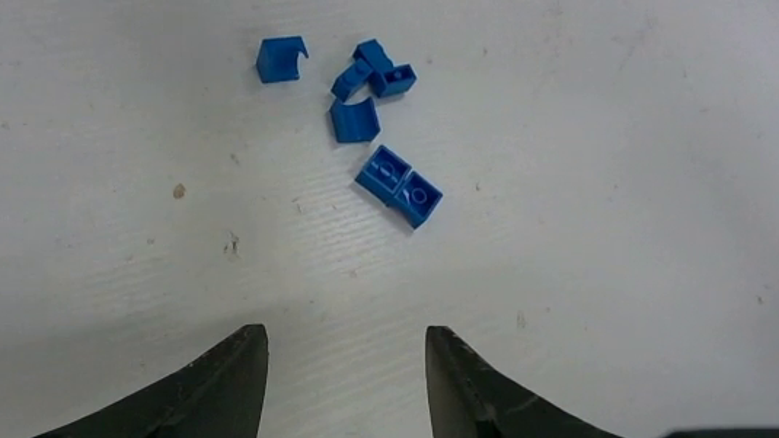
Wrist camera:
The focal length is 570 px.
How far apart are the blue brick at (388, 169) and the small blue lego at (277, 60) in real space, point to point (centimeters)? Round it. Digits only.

6

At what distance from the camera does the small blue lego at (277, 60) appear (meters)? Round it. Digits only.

0.22

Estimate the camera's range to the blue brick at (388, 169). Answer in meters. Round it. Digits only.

0.23

